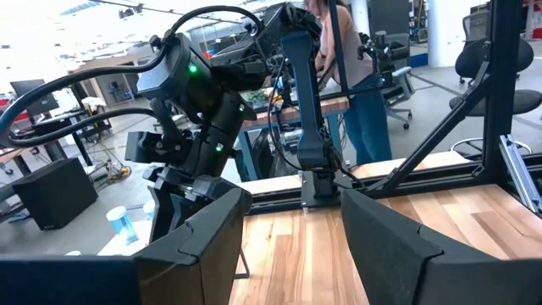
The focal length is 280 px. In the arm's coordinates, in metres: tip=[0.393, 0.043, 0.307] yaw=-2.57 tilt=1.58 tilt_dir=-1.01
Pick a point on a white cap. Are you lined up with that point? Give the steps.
White cap: at (115, 214)
Going straight down, the gripper lands: below the picture
Gap right in the picture ≈ -0.276 m
Gap up in the picture ≈ 0.256 m
Picture right, in the arm's axes = (cos(yaw), sin(yaw)) = (cos(-2.57), sin(-2.57)) = (-0.841, -0.541)
Picture up, in the arm's axes = (-sin(yaw), cos(yaw)) = (0.541, -0.841)
Move = gap right × picture right + gap up × picture up = -0.276 × (-0.841, -0.541) + 0.256 × (0.541, -0.841) = (0.371, -0.066) m
New position = tip + move = (0.393, 0.043) + (0.371, -0.066) = (0.764, -0.023) m
Distance to move = √(0.371² + (-0.066)²) = 0.377 m
Lined up (within 0.02 m)? 0.377 ≥ 0.02, so no
